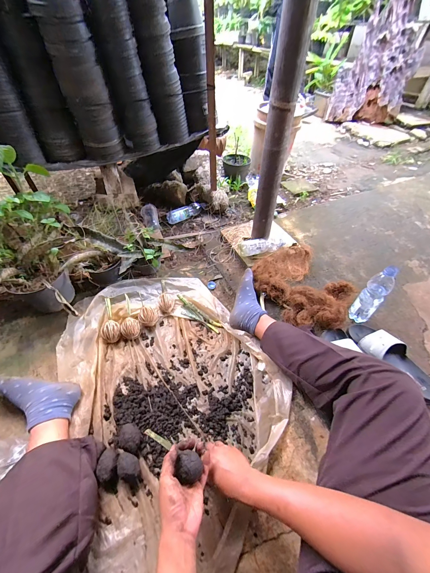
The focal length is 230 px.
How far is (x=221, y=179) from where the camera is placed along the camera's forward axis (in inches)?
62.00

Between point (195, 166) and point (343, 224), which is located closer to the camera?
point (343, 224)

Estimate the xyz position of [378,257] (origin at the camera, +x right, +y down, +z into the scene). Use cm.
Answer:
(79.2, -14.1, 113.5)

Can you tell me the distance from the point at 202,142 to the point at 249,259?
1.097m

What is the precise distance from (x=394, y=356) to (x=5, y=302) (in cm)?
136.7

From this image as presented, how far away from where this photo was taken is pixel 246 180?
1.564 m

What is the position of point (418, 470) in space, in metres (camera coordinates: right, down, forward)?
(0.334, 0.301, 0.384)

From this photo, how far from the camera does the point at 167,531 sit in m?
0.352

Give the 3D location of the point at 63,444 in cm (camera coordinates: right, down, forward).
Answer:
(-34.2, 35.5, 52.7)

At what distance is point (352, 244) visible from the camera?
1.195 meters

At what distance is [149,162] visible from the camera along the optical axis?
1.400m

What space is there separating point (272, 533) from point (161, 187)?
5.040ft

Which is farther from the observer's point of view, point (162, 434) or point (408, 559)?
point (162, 434)

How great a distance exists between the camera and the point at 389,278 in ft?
2.427

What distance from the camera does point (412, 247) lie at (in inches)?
46.45

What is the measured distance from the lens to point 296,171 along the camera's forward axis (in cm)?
182.6

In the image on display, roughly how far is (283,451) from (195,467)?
0.878ft

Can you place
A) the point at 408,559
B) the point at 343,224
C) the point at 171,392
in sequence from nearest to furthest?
the point at 408,559
the point at 171,392
the point at 343,224

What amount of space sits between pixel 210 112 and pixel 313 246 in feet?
2.620

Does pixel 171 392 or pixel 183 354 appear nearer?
pixel 171 392

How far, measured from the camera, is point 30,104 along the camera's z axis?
2.946 feet

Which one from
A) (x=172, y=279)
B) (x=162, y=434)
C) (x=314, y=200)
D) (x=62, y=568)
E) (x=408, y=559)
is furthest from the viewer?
(x=314, y=200)

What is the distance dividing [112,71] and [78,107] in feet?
0.630
